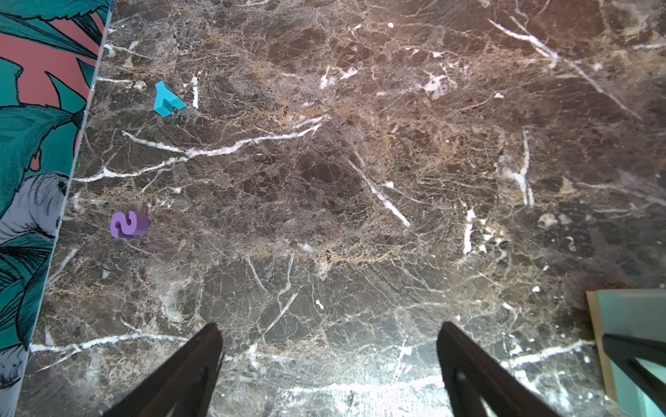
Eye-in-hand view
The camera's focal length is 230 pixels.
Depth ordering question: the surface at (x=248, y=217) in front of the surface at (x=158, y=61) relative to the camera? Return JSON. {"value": true}
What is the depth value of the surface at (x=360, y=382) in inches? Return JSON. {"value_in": 7.9}
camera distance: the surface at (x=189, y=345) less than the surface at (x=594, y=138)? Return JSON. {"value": true}
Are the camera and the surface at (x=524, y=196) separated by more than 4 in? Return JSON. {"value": true}
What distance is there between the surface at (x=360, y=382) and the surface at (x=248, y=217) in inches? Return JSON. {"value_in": 6.9}
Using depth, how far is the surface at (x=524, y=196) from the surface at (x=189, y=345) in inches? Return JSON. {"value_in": 10.8}
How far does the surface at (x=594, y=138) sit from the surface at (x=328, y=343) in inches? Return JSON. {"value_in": 12.2}
